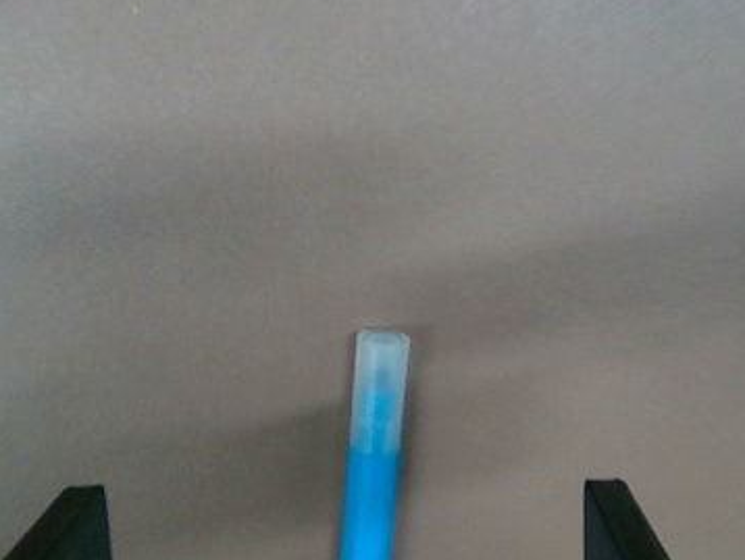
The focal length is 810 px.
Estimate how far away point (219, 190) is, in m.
0.23
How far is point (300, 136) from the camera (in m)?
0.23
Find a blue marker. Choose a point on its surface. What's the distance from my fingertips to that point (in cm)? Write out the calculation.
Where the fingertips would meet: pixel (347, 496), depth: about 16.4 cm
Blue marker: pixel (383, 350), depth: about 24.1 cm
Forward = object depth - fingertip depth = 24.1 - 16.4 = 7.7 cm
Right of the fingertips: about 0.6 cm
Down from the fingertips: about -1.6 cm
Distance = sqrt(forward^2 + right^2 + down^2) = sqrt(7.7^2 + 0.6^2 + (-1.6)^2) = 7.9 cm
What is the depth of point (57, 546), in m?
0.13
